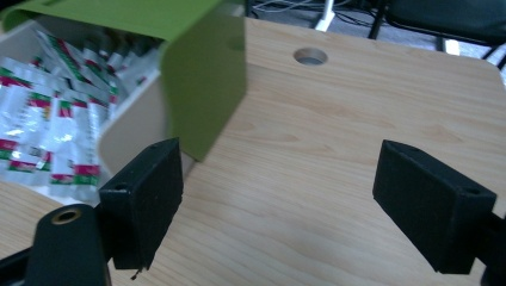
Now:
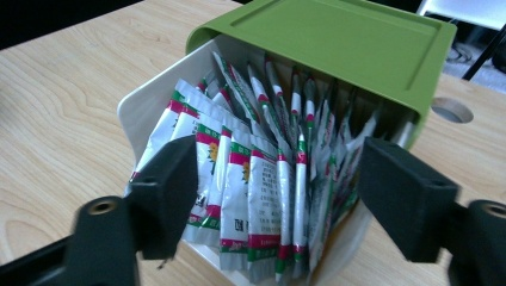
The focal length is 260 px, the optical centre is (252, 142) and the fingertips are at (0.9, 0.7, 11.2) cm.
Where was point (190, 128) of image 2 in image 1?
[22, 97]
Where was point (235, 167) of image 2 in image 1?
[67, 119]
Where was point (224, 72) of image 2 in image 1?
[52, 46]
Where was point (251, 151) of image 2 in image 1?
[73, 103]
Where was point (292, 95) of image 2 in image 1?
[112, 55]
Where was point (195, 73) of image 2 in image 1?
[22, 51]
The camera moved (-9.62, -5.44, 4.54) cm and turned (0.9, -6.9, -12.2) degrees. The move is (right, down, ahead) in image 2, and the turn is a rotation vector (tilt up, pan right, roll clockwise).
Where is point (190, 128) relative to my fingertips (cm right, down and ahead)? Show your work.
Match in image 1: (22, 97)
Lens distortion: small
With the camera's turn undone = (22, 97) rotated by (-0.9, 6.9, 12.2) degrees = (86, 65)
Shift in x = 86 - 190 = -104 px
Pixels from centre = 86 - 252 = -166 px
Depth = (focal length * move right - pixels from centre * move ahead) / shift = (260 * (-9.62) - (-166) * 4.54) / (-104) = (-2501.2 - (-753.64)) / (-104) = -1747.56 / (-104) = 16.8 cm
Right of the camera = (x - centre x) * depth / focal length = (190 - 252) * 16.8 / 260 = -4.0 cm
Down from the camera = (y - centre y) * depth / focal length = (128 - 142) * 16.8 / 260 = -0.9 cm
From the fingertips = (right, down, depth) - fingertips = (-4.0, -0.9, 16.8) - (0.9, 0.7, 11.2) = (-4.9, -1.6, 5.6) cm
Would the fingertips close on that exact spot? no
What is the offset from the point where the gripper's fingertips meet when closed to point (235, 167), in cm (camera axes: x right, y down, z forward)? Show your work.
Match in image 1: (67, 119)
Lens distortion: small
With the camera's turn undone = (67, 119) rotated by (-0.9, 6.9, 12.2) degrees = (118, 92)
Shift in x = 118 - 235 = -117 px
Pixels from centre = 118 - 252 = -134 px
Depth = (focal length * move right - pixels from centre * move ahead) / shift = (260 * (-9.62) - (-134) * 4.54) / (-117) = (-2501.2 - (-608.36)) / (-117) = -1892.84 / (-117) = 16.2 cm
Right of the camera = (x - centre x) * depth / focal length = (235 - 252) * 16.2 / 260 = -1.1 cm
Down from the camera = (y - centre y) * depth / focal length = (167 - 142) * 16.2 / 260 = 1.6 cm
From the fingertips = (right, down, depth) - fingertips = (-1.1, 1.6, 16.2) - (0.9, 0.7, 11.2) = (-2.0, 0.9, 5.0) cm
Would the fingertips close on that exact spot? no
